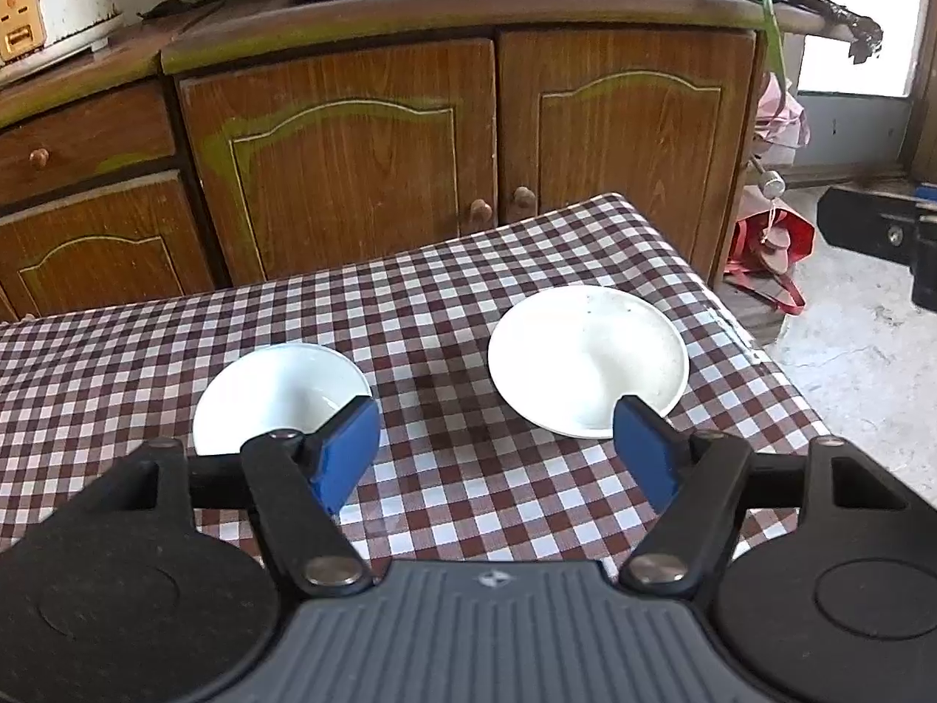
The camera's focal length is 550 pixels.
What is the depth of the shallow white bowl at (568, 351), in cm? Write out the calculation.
True span ≈ 15.3 cm
Opposite edges: (488, 361), (688, 361)
Apparent span = 688 - 488 = 200 px
Depth = focal length × true span / apparent span = 550 × 15.3 / 200 = 42.1 cm
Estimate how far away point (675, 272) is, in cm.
54.3
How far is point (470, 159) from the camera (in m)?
0.67
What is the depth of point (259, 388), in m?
0.38
